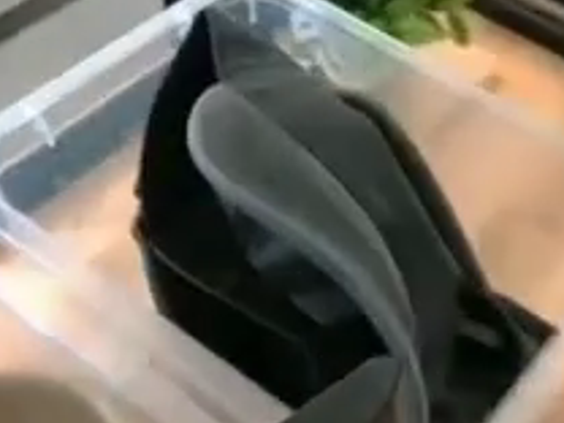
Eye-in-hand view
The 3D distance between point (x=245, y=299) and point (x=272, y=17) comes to 21.8 centimeters.
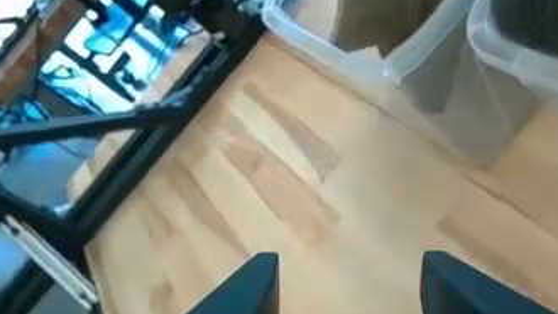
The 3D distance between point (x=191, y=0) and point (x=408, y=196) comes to 39.0 centimeters.
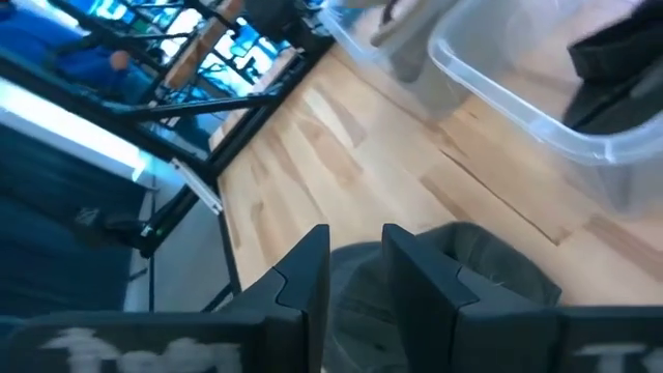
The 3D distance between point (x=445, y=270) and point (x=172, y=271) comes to 286.3 centimeters.
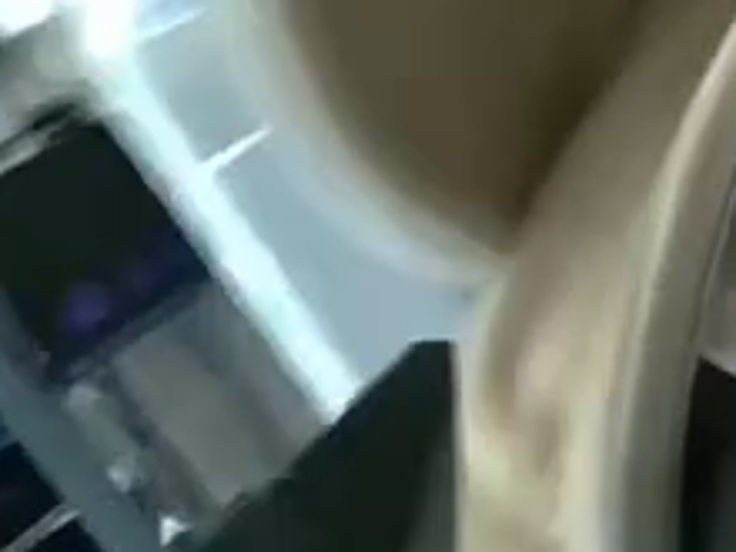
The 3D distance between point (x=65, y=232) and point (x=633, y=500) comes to 248.3 centimeters.
